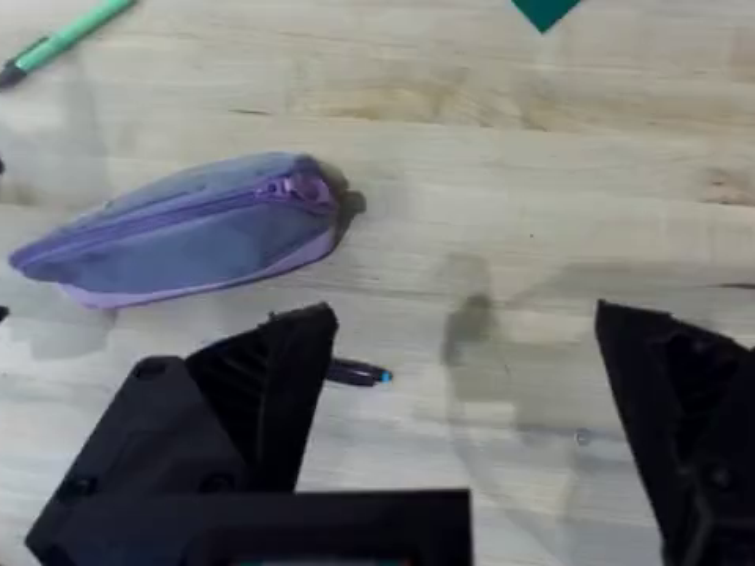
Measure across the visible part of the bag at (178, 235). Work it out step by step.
Physical size ~ 20.5 cm
Endpoints: (24, 274), (334, 196)
Size in pixels = sqrt((334 - 24)**2 + (274 - 196)**2) = 320 px
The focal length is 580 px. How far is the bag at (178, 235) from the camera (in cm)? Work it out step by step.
Distance from the camera = focal length * physical size / size in pixels = 580 * 20.5 / 320 = 37.2 cm
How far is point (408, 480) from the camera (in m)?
0.431
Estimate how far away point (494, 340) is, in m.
0.430
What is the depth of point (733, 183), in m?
0.420
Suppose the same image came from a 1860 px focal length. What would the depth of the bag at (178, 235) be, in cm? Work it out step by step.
Distance from the camera = focal length * physical size / size in pixels = 1860 * 20.5 / 320 = 119.2 cm
